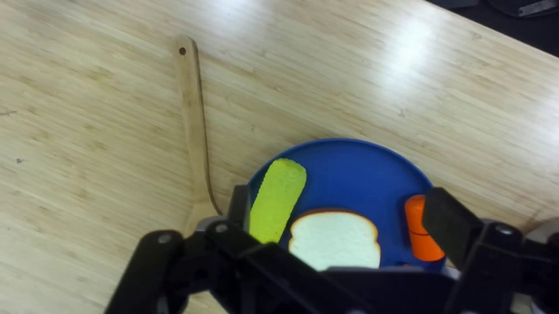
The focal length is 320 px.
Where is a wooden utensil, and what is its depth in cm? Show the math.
Position in the image: (185, 51)
Opposite edges: (191, 38), (202, 218)
Size in the image = √((202 − 191)² + (218 − 38)²) = 180 px
Physical size ≈ 20.8 cm
Distance = focal length × physical size ÷ size in the image = 320 × 20.8 ÷ 180 = 37.0 cm
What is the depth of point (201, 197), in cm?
38.8
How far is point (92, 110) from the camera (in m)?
0.38
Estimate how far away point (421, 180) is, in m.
0.35
